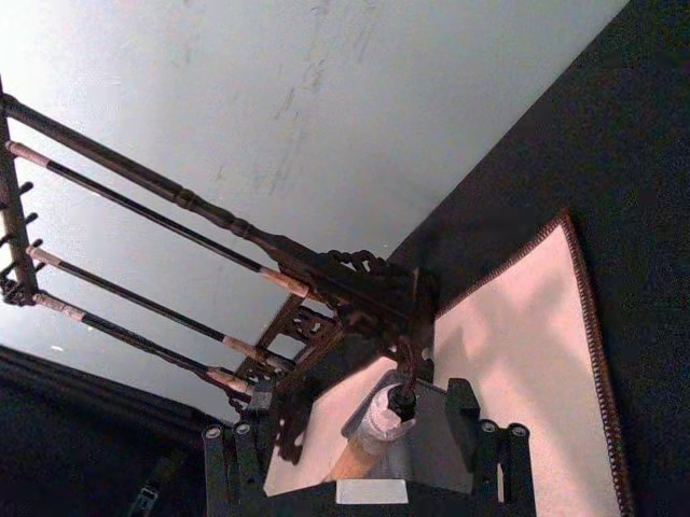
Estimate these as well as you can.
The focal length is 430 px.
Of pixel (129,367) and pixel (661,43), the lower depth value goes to pixel (661,43).
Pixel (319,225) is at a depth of 20.0 inches.
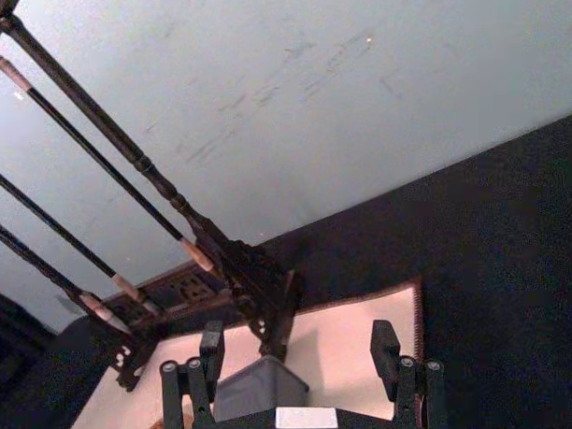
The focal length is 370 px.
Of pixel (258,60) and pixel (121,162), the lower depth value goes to pixel (258,60).
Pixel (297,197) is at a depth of 18.9 inches.
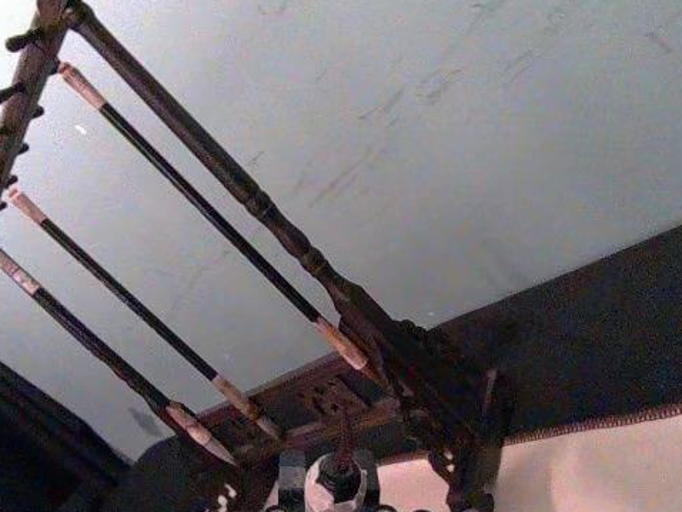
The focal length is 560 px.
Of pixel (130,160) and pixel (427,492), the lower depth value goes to pixel (427,492).
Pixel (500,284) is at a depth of 18.5 inches.
